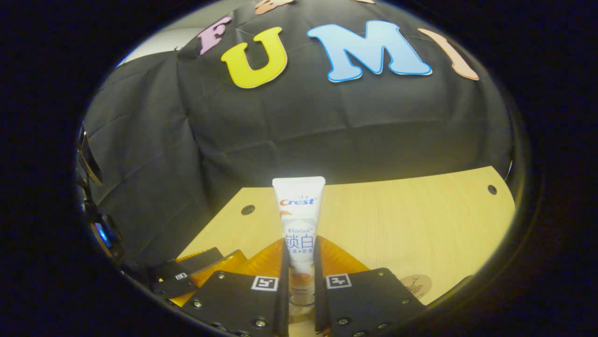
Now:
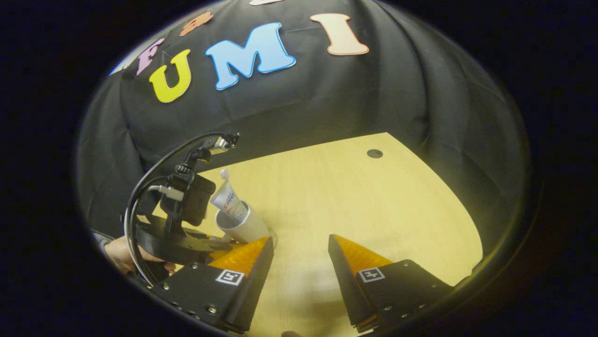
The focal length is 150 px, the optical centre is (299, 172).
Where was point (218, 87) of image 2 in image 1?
[332, 78]
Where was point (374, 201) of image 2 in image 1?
out of view
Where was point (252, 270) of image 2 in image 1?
on the gripper
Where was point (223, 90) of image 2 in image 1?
[339, 82]
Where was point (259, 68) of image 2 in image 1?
[391, 67]
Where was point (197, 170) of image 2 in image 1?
hidden
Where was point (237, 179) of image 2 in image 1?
[362, 211]
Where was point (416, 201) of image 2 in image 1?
out of view
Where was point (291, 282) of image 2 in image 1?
out of view
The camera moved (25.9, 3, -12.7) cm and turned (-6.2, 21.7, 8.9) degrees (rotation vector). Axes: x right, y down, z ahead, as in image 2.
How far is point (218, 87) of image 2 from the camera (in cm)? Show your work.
Match in image 1: (332, 78)
Lens distortion: too large to triangulate
Depth by eye ≈ 48.1 cm
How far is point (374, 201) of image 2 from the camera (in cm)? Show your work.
Match in image 1: out of view, so can't triangulate
Depth by eye ≈ 32.1 cm
